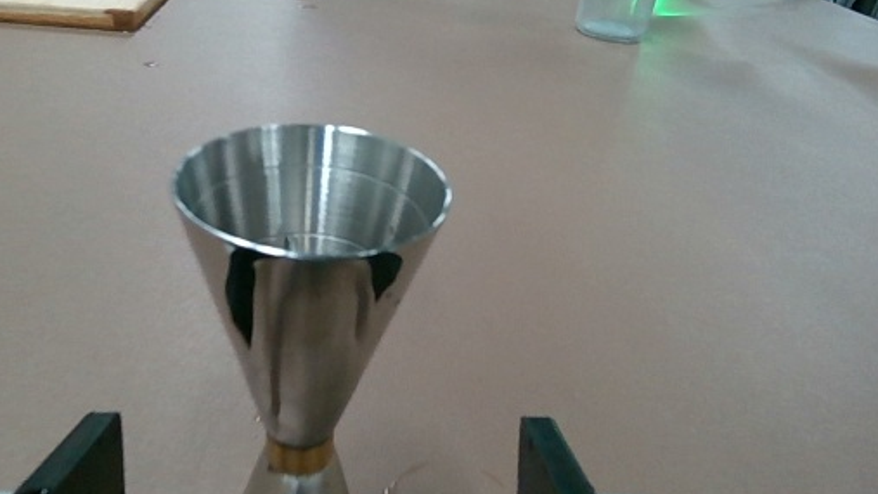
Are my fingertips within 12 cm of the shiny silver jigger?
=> Yes
